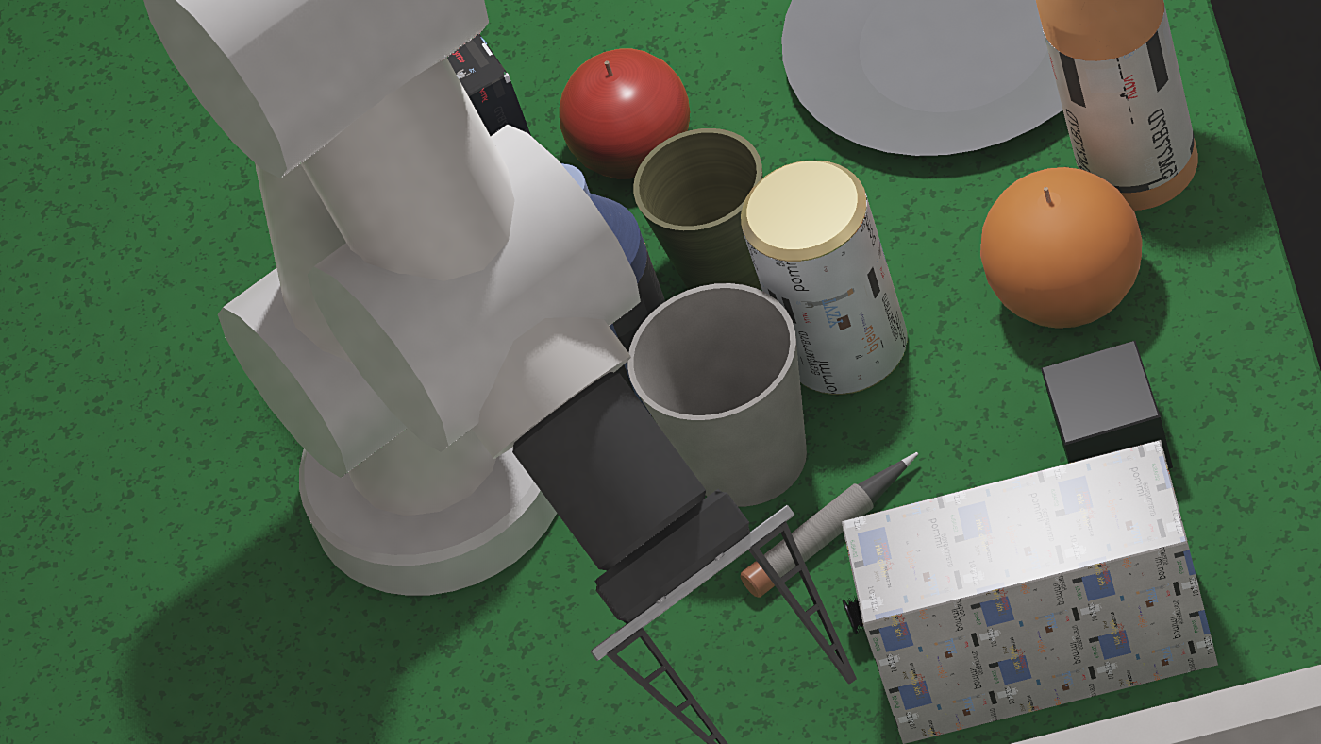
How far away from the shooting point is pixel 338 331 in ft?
8.436

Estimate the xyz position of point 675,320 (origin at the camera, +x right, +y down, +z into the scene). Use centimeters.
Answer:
(0.8, -2.7, 280.6)

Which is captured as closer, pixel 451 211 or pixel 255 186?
pixel 451 211

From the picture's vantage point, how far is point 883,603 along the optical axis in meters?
2.636

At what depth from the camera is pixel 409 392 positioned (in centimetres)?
252.3

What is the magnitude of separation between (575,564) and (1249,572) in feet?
1.165

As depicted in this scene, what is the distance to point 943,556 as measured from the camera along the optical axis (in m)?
2.645

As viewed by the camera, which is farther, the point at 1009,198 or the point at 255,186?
the point at 255,186

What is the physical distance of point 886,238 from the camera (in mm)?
2916

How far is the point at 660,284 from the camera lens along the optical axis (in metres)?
2.931

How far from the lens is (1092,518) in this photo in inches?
103.90

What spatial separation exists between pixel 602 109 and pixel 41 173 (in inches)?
13.95

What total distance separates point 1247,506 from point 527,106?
1.682 ft

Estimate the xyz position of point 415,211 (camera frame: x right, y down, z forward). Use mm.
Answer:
(-112, -73, 2473)

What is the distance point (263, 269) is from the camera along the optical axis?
9.847 ft

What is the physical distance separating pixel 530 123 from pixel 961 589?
0.512m

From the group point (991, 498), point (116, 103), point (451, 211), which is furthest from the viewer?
point (116, 103)

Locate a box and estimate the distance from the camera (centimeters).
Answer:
[1029,592], 263.1 centimeters
